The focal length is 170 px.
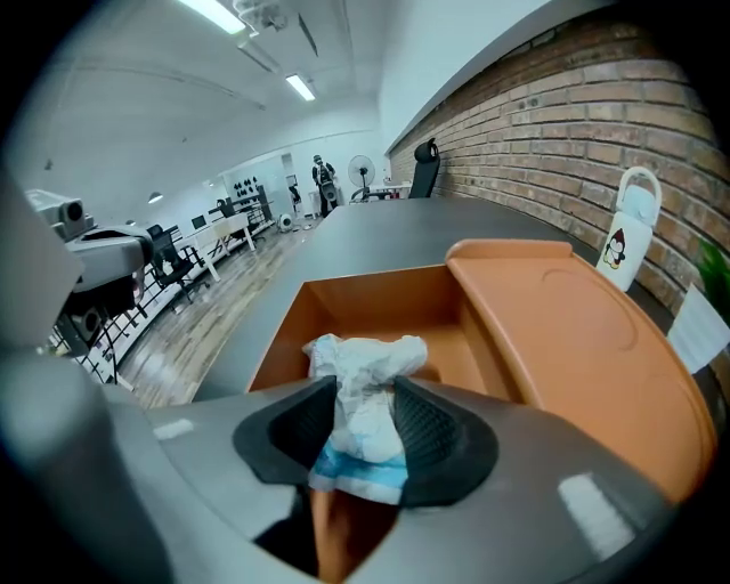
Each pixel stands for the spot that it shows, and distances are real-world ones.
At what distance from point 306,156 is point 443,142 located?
12.751 ft

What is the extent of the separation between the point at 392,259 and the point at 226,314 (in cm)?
192.9

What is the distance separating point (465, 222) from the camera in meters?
0.43

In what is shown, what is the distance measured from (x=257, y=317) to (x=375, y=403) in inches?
7.25

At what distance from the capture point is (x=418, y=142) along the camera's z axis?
5.243 ft

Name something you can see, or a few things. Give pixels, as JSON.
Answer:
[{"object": "blue band", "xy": [361, 471]}]

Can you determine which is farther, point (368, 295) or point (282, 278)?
point (282, 278)

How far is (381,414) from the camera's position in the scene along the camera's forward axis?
0.09m

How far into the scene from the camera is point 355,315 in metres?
0.16

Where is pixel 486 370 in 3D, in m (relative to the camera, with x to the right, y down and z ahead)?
(0.085, 0.054, 0.100)

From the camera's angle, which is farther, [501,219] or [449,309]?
[501,219]

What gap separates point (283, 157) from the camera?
3.62 m

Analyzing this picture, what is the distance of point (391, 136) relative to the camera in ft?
7.42

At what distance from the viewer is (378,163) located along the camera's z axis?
353.3 centimetres

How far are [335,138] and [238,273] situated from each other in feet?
12.13

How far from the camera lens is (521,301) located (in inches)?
3.18

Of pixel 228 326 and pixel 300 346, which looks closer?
pixel 300 346

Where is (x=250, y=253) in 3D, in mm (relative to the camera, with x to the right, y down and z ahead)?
(-2193, -742, 2923)
